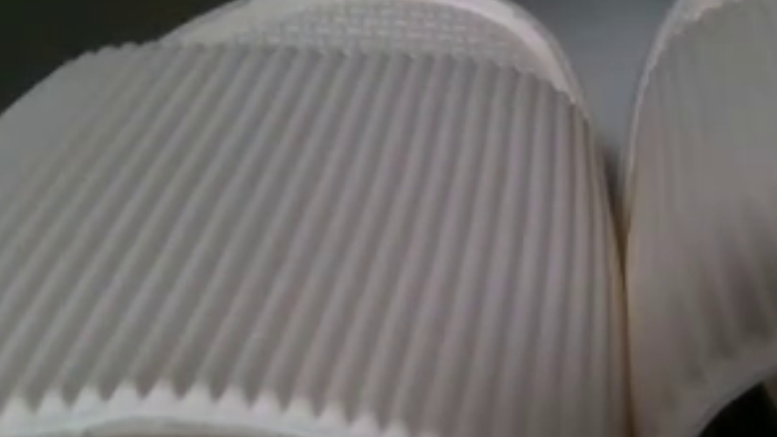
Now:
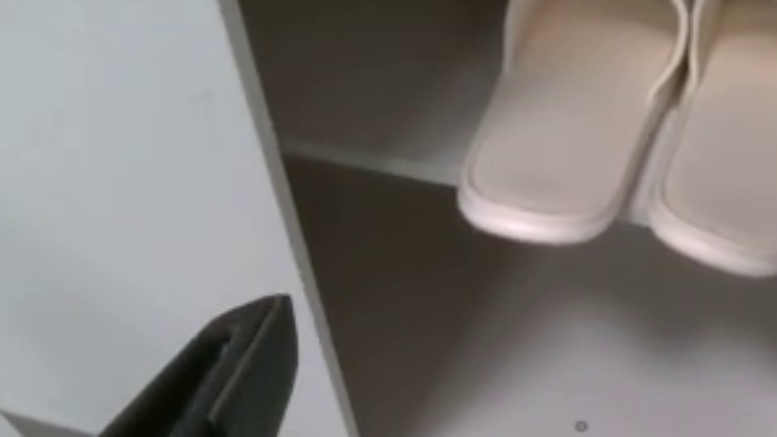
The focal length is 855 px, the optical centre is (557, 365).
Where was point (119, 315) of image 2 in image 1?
out of view
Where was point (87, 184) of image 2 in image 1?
out of view
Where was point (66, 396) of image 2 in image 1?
out of view
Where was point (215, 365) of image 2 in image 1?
on the gripper
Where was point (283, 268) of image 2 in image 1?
out of view
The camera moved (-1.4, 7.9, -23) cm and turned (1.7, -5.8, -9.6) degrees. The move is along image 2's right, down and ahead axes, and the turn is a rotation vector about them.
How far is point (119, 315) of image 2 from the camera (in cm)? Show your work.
Match in image 1: out of view, so can't triangulate
Depth ≈ 44.6 cm
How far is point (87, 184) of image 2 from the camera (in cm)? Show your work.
Match in image 1: out of view, so can't triangulate
Depth ≈ 36.4 cm
